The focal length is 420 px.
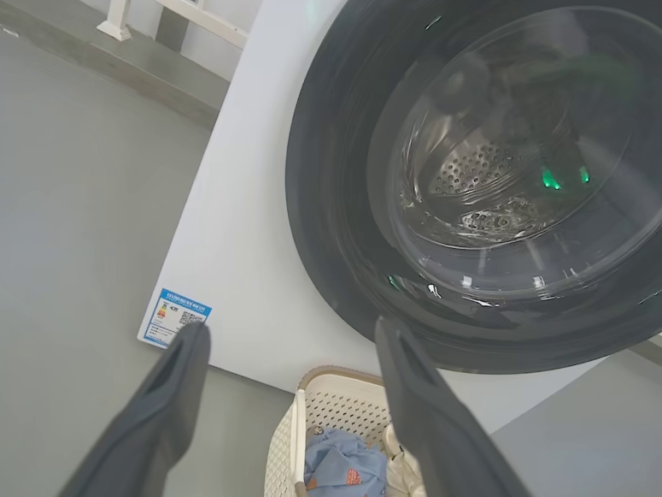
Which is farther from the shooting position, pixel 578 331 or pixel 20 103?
pixel 20 103

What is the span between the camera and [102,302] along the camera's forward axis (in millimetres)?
599

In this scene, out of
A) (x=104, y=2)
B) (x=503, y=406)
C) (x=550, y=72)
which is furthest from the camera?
(x=104, y=2)

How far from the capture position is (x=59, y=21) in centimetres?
101.3

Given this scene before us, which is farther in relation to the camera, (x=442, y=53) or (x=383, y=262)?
(x=383, y=262)

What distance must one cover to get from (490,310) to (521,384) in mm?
201

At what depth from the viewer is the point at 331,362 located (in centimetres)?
59.2

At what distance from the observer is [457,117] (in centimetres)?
43.1

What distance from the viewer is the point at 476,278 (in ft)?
1.72

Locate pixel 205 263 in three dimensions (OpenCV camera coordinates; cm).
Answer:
(-14.5, 1.8, 48.4)

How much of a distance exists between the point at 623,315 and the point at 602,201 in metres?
0.13

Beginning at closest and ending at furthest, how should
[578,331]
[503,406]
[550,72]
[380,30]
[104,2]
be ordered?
[380,30] → [550,72] → [578,331] → [503,406] → [104,2]

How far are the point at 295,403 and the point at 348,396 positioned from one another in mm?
119

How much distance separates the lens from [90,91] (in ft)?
3.24

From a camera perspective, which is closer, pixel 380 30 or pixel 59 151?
pixel 380 30

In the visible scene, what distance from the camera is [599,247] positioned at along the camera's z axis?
0.49 meters

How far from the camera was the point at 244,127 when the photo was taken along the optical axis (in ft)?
1.28

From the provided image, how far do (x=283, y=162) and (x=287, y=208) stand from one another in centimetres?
4.5

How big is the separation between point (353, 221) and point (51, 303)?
440 millimetres

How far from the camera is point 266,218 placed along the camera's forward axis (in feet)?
1.46

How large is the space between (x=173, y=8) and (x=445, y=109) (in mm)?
909

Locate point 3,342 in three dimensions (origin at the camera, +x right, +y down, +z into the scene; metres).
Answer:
(-0.401, 0.116, 0.487)

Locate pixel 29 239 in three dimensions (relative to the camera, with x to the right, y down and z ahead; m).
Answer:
(-0.457, -0.013, 0.610)
